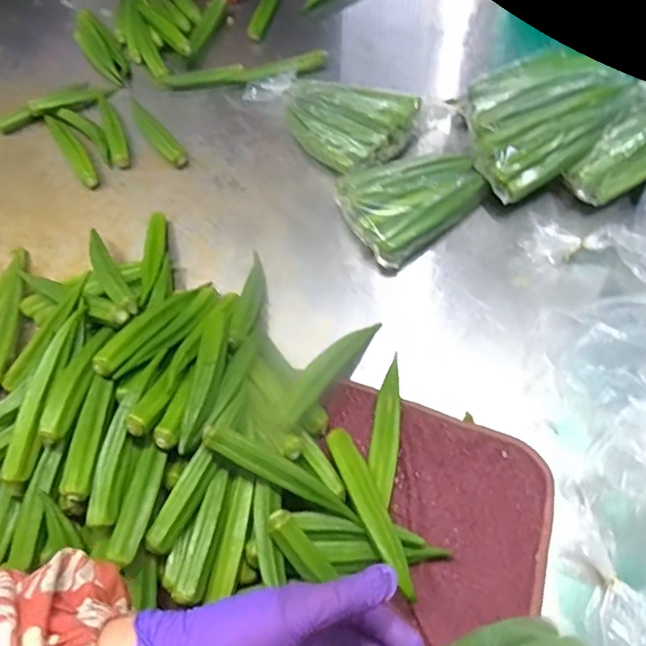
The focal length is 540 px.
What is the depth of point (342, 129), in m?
0.63
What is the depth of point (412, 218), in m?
0.55
